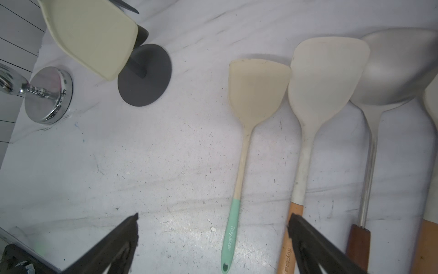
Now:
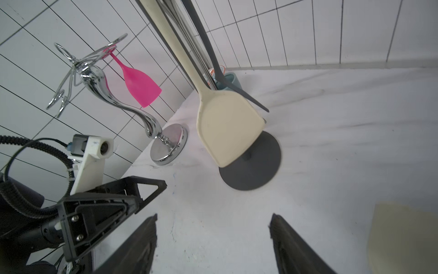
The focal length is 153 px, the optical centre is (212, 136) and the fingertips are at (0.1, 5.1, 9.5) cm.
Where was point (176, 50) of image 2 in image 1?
out of view
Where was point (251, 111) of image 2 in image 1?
[115, 10]
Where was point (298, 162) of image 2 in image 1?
[184, 62]
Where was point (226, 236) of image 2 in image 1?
[146, 143]
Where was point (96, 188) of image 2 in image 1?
out of view
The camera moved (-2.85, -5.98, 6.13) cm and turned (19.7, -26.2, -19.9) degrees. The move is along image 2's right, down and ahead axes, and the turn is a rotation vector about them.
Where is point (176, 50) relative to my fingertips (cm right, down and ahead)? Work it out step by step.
In image 1: out of view, so can't triangulate
Estimated depth ≈ 16.4 cm
Right of the camera ≈ -3.8 cm
Down from the camera ≈ -8.6 cm
Offset = (right, down, depth) − fingertips = (-3.8, -8.6, 16.4) − (0.1, 5.1, 9.5) = (-3.9, -13.7, 6.9) cm
Between the fingers? no
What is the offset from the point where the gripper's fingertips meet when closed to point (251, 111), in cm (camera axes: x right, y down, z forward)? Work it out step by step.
In image 1: (115, 10)
Lens distortion: small, but non-square pixels can throw off triangulation
Estimated depth ≈ 22.7 cm
Right of the camera ≈ 5.7 cm
Down from the camera ≈ -3.5 cm
Offset = (right, down, depth) − fingertips = (5.7, -3.5, 22.7) − (0.1, 5.1, 9.5) = (5.6, -8.6, 13.2) cm
Between the fingers? no
